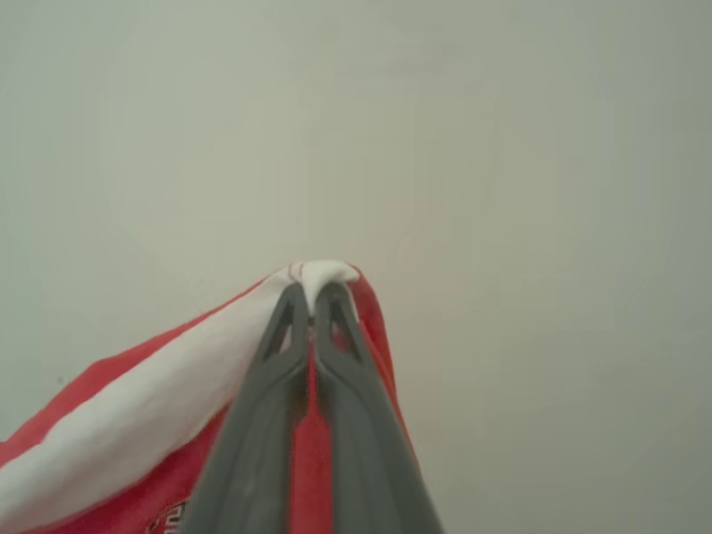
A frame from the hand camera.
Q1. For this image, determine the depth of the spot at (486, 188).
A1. 41.1 cm

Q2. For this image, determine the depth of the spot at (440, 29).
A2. 39.4 cm

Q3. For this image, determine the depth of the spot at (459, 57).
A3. 39.6 cm

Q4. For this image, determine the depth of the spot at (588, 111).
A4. 38.6 cm

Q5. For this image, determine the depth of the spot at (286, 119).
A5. 45.1 cm

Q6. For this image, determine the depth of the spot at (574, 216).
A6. 39.9 cm

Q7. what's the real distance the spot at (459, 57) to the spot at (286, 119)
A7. 17.3 cm

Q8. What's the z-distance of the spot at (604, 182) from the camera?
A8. 39.1 cm

